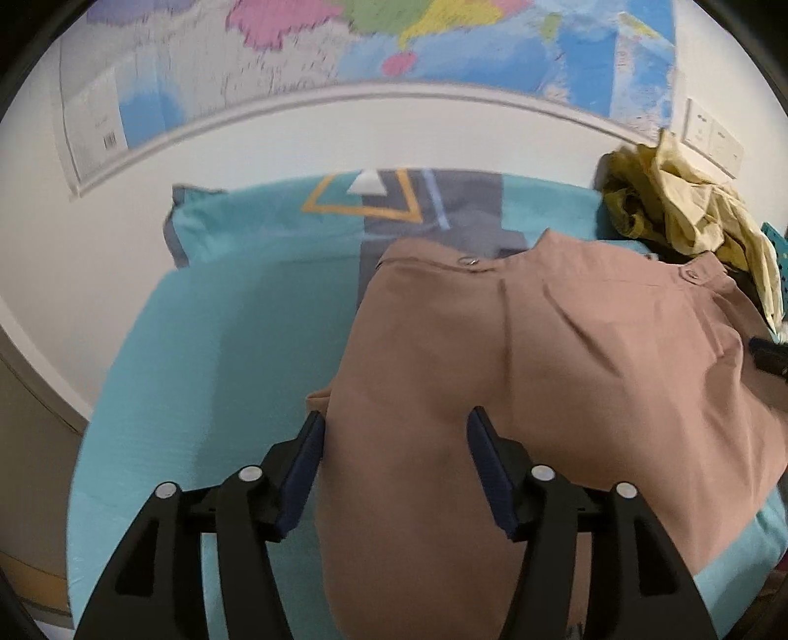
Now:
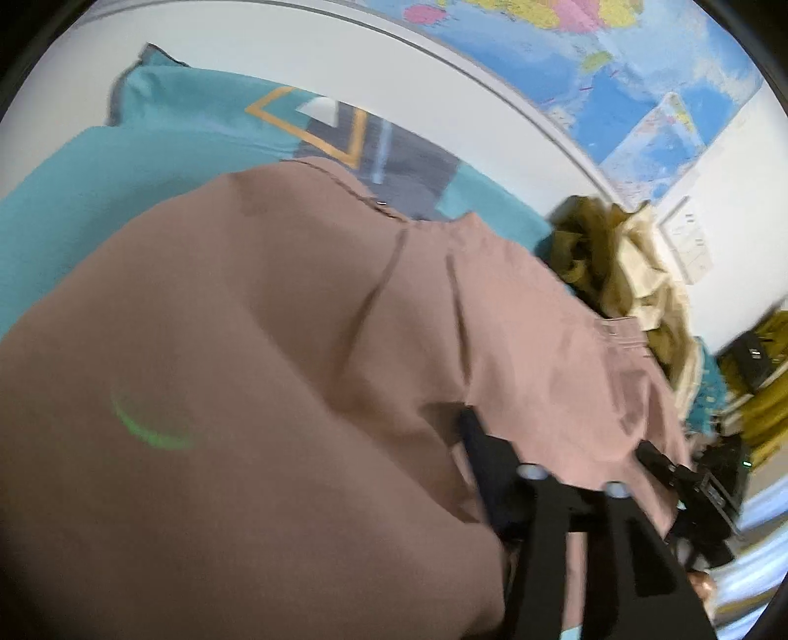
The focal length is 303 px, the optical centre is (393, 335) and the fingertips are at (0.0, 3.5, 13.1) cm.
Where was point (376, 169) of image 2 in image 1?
[438, 214]
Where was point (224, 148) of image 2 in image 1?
[301, 249]
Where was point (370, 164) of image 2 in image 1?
[432, 213]
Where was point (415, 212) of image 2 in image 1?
[494, 245]
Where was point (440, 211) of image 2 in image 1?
[508, 229]
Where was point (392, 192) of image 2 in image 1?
[464, 231]
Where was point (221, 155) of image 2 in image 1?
[302, 255]
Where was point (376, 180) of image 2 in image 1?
[443, 224]
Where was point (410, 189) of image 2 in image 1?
[475, 220]
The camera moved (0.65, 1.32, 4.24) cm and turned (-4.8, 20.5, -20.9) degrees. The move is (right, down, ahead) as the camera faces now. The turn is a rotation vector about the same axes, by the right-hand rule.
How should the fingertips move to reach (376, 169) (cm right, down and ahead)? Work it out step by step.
In image 1: (438, 214)
Lens distortion: too large to triangulate
Depth by eye ≈ 29.1 cm
Right of the camera ≈ -1.9 cm
Down from the camera ≈ -17.9 cm
From the fingertips = (right, down, depth) − fingertips = (-1.9, -17.9, 29.1) − (0.0, 3.5, 13.1) = (-1.9, -21.4, 16.0) cm
Between the fingers? no
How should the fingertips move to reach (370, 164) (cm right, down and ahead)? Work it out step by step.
In image 1: (432, 213)
Lens distortion: too large to triangulate
Depth by eye ≈ 28.6 cm
Right of the camera ≈ -2.5 cm
Down from the camera ≈ -18.3 cm
From the fingertips = (right, down, depth) − fingertips = (-2.5, -18.3, 28.6) − (0.0, 3.5, 13.1) = (-2.5, -21.8, 15.5) cm
Between the fingers? no
